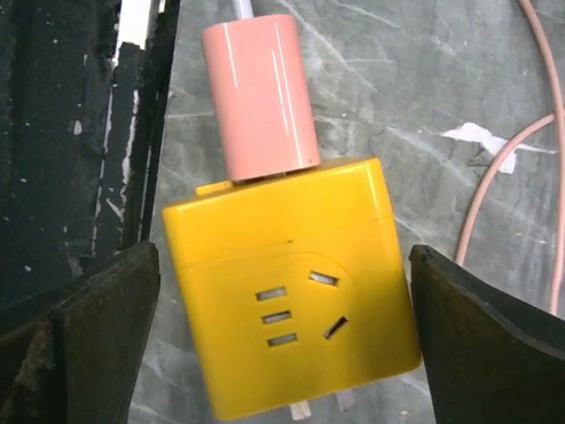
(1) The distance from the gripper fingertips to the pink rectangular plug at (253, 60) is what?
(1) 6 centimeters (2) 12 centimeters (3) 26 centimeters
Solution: 1
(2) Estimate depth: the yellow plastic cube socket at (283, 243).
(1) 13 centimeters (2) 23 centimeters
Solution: 1
